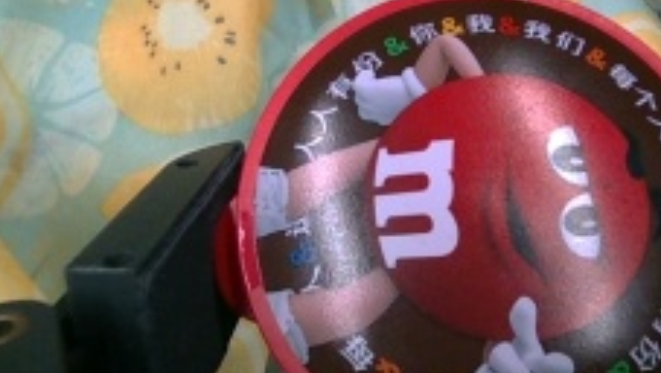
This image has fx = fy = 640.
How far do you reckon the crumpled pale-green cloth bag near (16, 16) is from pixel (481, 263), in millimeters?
Around 123 millimeters, point to point.
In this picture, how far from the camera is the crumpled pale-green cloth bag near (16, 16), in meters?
Close to 0.147 meters.
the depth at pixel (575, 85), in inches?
Around 3.1 inches.
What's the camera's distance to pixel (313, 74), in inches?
Pixel (313, 74) sits about 3.2 inches away.
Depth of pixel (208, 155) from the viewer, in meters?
Depth: 0.095 meters.
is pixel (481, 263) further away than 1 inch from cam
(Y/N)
Y
